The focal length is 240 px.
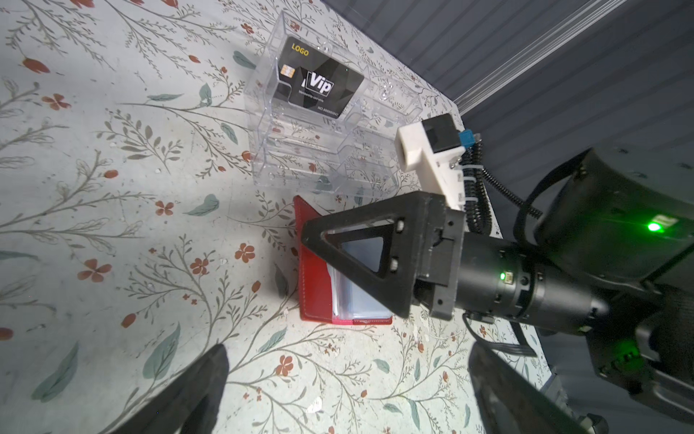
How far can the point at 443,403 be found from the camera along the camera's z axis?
1.013 feet

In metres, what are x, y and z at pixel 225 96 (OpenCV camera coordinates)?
(-0.127, -0.118, 0.254)

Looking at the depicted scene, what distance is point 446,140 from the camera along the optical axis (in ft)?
0.639

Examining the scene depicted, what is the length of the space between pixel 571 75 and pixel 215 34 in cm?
78.8

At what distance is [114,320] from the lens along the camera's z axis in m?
0.153

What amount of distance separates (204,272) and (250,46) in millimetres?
258

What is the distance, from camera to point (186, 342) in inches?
6.72

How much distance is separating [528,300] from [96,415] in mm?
268

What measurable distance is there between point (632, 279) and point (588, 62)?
0.711 metres

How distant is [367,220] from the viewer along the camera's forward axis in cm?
14.8

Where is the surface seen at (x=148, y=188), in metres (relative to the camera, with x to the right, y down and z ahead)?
(-0.152, -0.020, 0.186)

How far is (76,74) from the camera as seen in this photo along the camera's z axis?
181 millimetres

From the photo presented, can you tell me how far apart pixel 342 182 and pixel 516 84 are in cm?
69.0

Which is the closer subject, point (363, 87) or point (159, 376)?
point (159, 376)

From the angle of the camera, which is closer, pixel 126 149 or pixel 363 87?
pixel 126 149

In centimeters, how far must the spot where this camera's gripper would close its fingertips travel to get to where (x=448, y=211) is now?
10.1

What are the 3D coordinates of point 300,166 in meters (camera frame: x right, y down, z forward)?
(-0.055, -0.056, 0.287)

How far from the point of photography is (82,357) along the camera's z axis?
14.0 centimetres

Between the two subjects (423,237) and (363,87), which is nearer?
(423,237)

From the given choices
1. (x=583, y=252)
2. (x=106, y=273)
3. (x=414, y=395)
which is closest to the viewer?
(x=583, y=252)

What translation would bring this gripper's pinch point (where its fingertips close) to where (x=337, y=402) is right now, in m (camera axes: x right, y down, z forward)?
(-0.009, 0.109, 0.129)

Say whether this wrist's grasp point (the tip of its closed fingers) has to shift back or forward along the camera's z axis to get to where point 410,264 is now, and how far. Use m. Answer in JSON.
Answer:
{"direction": "forward", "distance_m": 0.034}

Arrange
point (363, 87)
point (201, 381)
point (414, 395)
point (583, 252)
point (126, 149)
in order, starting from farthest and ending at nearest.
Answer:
1. point (414, 395)
2. point (363, 87)
3. point (126, 149)
4. point (583, 252)
5. point (201, 381)

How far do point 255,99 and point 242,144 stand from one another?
6.1cm

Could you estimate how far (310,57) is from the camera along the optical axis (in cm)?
21.4

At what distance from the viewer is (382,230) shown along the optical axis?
0.152 metres

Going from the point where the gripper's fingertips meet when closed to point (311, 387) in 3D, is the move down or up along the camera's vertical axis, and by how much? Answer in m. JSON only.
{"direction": "down", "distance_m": 0.090}
